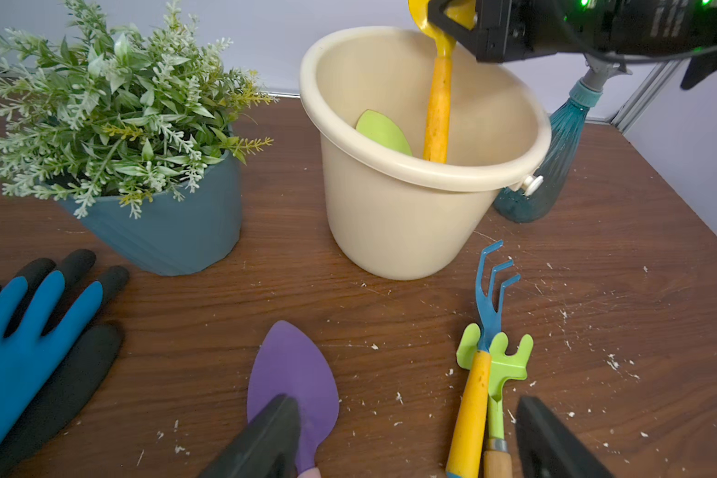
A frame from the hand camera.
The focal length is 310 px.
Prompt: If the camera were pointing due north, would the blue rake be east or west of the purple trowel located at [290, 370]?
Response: east

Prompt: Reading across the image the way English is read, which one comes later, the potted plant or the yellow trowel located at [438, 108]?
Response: the yellow trowel

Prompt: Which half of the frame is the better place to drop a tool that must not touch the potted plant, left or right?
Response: right

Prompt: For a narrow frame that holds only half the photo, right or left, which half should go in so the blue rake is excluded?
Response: left

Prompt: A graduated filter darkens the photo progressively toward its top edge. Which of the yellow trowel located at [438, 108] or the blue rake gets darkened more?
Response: the yellow trowel

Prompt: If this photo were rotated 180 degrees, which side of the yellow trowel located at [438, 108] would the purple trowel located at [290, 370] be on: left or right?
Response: right

